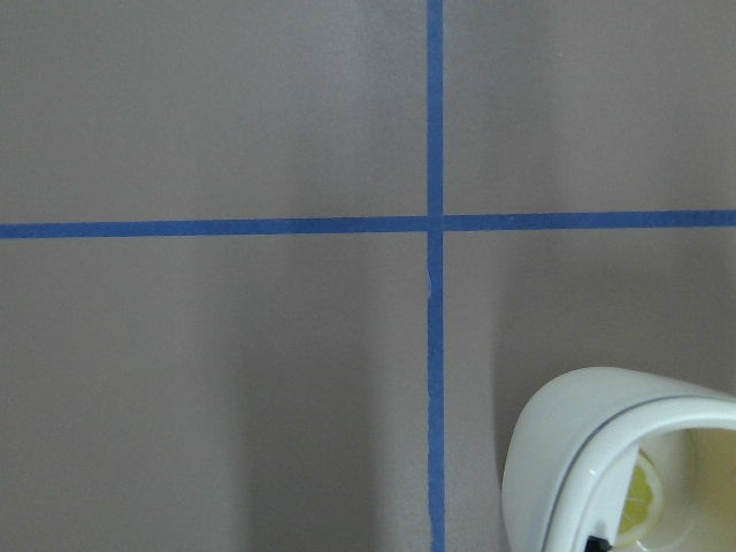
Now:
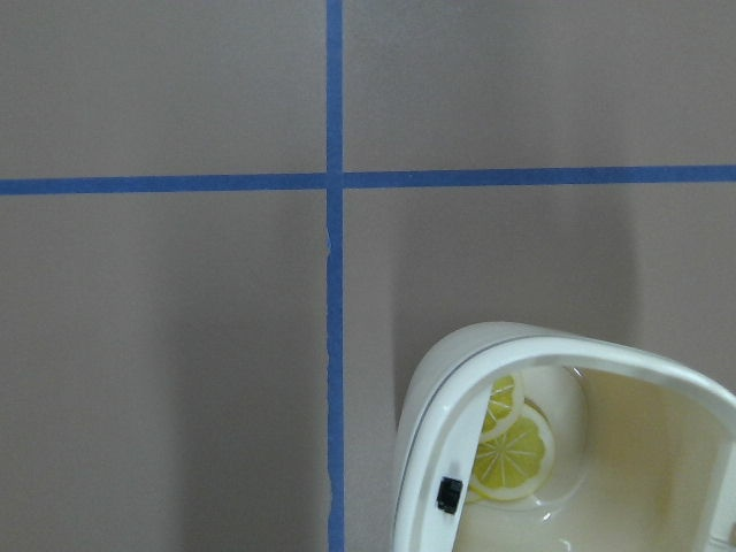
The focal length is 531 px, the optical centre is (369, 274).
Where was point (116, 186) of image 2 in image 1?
[224, 230]
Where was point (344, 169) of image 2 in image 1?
[445, 212]
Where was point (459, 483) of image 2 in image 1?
[605, 542]
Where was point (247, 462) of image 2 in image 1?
[349, 500]
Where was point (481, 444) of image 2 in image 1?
hidden
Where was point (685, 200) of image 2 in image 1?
out of view
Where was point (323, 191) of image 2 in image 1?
[424, 234]
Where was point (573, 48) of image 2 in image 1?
[676, 91]
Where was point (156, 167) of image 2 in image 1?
[262, 211]
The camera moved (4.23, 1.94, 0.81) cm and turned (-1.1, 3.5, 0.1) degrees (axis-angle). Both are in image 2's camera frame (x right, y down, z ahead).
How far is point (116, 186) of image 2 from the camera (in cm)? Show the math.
Match in image 1: (224, 230)
Lens distortion: small
Without the rotation = (224, 230) rotated by (1.1, -3.5, -0.1) degrees = (188, 219)
Disparity in x = 188 − 116 = 72 px
Pixels from centre = 188 − 369 = -181 px
Depth = (focal length × move right − pixels from centre × move ahead) / disparity = (531 × 4.23 − (-181) × 0.81) / 72 = (2246.13 − (-146.61)) / 72 = 2392.74 / 72 = 33.2 cm
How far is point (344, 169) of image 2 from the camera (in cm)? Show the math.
Match in image 1: (445, 212)
Lens distortion: small
Without the rotation = (445, 212) rotated by (1.1, -3.5, -0.1) degrees = (412, 202)
Disparity in x = 412 − 344 = 68 px
Pixels from centre = 412 − 369 = 43 px
Depth = (focal length × move right − pixels from centre × move ahead) / disparity = (531 × 4.23 − 43 × 0.81) / 68 = (2246.13 − 34.83) / 68 = 2211.3 / 68 = 32.5 cm
